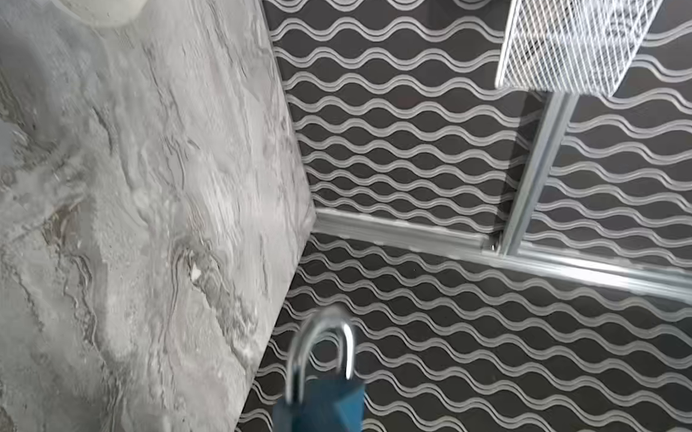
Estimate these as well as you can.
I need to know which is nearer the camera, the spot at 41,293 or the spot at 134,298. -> the spot at 41,293
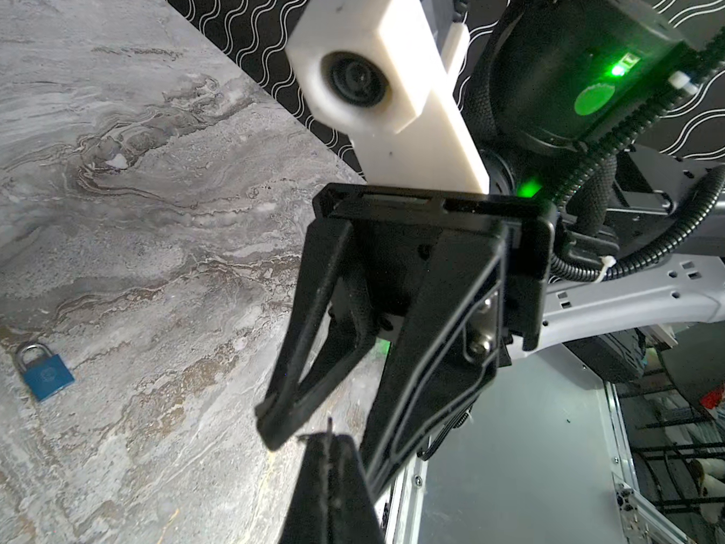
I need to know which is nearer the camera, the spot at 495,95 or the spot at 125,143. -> the spot at 495,95
